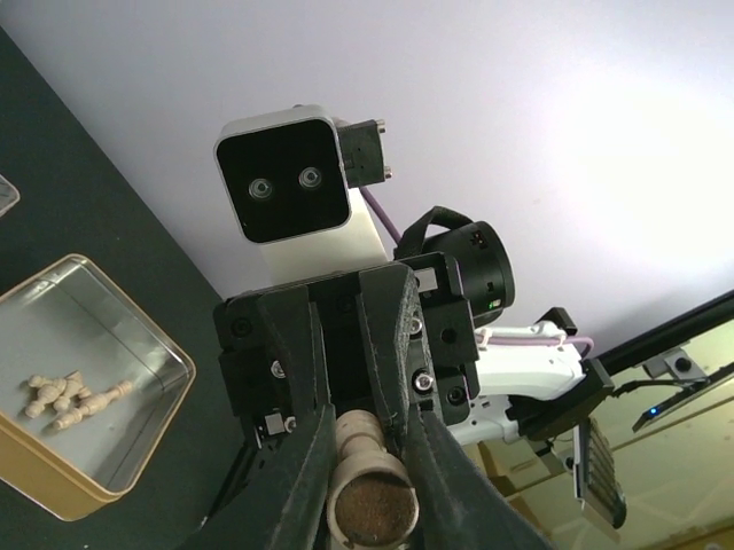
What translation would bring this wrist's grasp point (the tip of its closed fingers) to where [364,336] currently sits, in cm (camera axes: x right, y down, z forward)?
(-0.2, -1.7, 3.3)

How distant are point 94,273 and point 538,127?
2.083ft

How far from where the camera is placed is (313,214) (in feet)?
0.550

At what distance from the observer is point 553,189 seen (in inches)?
28.39

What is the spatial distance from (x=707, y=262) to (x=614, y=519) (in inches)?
20.13

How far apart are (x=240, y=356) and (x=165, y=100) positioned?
0.658 m

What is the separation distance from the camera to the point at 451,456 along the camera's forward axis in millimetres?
69

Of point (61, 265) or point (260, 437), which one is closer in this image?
point (260, 437)

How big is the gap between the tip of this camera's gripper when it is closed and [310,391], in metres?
0.024

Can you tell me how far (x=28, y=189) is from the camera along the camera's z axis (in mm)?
512

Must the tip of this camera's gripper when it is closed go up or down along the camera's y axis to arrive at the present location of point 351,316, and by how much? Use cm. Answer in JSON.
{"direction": "up", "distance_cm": 1.9}

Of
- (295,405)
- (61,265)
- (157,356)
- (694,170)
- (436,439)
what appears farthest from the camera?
(694,170)

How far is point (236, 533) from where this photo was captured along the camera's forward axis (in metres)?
0.051

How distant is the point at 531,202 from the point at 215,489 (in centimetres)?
61.5

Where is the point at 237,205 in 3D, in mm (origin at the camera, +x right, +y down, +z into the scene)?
(-47, -26, 160)

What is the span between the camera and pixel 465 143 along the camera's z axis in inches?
27.67

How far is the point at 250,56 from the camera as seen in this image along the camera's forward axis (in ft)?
2.197

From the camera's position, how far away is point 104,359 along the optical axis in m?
0.479

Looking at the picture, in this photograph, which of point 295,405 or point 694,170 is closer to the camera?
point 295,405

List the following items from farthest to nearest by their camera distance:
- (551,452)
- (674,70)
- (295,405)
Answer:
(551,452) → (674,70) → (295,405)

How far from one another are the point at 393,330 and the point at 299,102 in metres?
0.638

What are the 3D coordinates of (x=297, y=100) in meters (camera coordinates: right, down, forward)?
(-0.110, -0.273, 0.687)

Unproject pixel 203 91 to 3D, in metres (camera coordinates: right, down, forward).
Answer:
(-0.255, -0.288, 0.687)

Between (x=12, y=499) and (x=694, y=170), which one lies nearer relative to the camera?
(x=12, y=499)

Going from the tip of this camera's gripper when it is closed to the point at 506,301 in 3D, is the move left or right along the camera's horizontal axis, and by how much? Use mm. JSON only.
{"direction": "right", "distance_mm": 80}

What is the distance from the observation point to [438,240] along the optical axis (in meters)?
0.269

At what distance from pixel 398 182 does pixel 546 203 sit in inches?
9.57
